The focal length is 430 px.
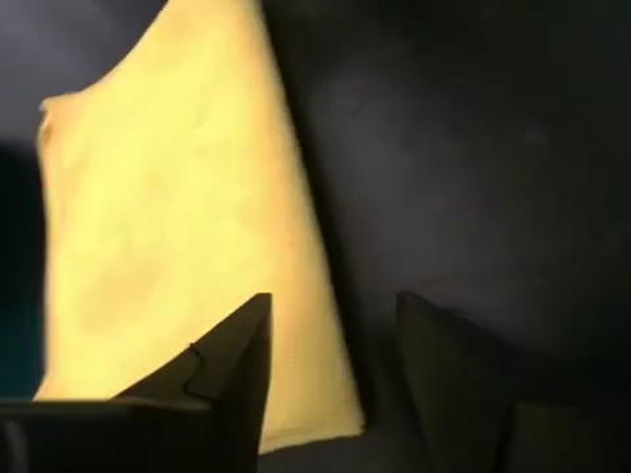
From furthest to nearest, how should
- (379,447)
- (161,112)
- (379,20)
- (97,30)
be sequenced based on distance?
(97,30), (161,112), (379,20), (379,447)

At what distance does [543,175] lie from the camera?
126mm

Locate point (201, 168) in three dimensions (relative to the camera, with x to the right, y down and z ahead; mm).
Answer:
(-50, -29, 184)

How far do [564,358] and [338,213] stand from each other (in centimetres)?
8.2

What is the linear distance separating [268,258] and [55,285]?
0.137 meters

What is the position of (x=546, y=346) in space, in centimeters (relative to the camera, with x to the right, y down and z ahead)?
(6.1, 2.9, 11.4)

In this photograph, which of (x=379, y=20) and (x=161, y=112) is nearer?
(x=379, y=20)

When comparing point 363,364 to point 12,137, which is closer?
point 363,364

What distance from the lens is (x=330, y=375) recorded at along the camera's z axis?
0.448 ft

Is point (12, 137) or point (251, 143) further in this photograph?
point (12, 137)

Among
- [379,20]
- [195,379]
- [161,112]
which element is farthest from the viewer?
[161,112]

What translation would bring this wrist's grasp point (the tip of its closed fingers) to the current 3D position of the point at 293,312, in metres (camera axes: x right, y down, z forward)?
(-0.013, 0.006, 0.037)

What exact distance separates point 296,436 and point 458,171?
10.0 cm

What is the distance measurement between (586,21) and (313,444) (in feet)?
0.512

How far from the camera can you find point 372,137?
0.516ft

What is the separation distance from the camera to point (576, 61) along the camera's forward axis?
0.426ft

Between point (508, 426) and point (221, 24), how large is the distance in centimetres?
19.9

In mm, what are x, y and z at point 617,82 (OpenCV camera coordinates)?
(85, -44, 123)

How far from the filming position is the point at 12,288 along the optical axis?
25.1 cm

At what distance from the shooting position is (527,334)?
11.7 cm

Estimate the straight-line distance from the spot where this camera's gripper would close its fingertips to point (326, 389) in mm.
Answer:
39

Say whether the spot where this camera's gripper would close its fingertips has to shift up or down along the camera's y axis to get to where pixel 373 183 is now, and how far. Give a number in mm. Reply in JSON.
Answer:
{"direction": "up", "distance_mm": 39}

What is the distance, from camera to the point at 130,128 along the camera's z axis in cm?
21.6

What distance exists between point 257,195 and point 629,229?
11.8cm

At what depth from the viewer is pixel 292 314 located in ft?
0.481

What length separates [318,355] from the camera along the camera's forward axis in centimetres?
14.0

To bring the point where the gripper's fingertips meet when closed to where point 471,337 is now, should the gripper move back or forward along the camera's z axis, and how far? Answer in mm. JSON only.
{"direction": "back", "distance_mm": 30}
